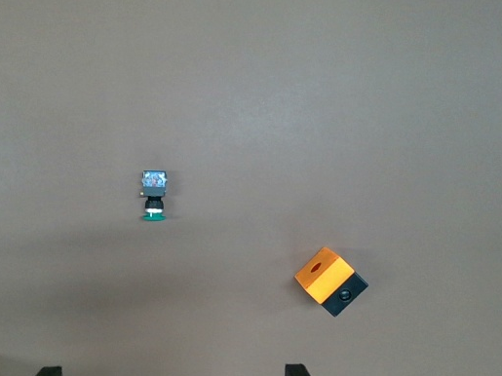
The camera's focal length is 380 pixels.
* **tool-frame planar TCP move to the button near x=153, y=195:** left 5.6 centimeters, then up 6.9 centimeters
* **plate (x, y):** not visible
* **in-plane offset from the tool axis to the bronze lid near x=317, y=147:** not in this picture
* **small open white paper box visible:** no
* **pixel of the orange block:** x=329, y=281
